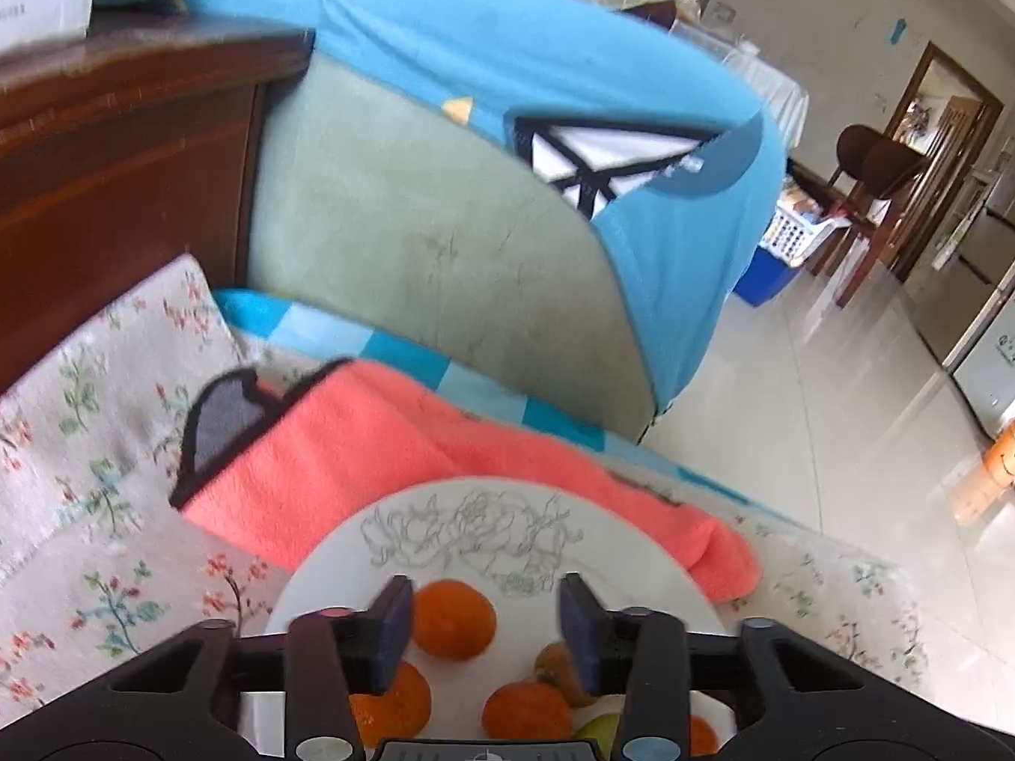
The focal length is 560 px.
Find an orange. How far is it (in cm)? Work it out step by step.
Position in the image: (453, 616)
Endpoints: (454, 660), (456, 580)
Size in the image = sqrt((456 - 454)^2 + (660 - 580)^2) = 80 px
Actual size ≈ 3.1 cm
Distance from the camera = focal length * actual size / size in the image = 560 * 3.1 / 80 = 21.7 cm
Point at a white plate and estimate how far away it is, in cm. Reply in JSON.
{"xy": [507, 539], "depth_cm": 24.5}
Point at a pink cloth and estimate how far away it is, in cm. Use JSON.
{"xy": [366, 434], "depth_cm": 24.7}
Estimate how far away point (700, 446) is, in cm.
96.9
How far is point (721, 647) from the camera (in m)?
0.093
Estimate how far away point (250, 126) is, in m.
0.282
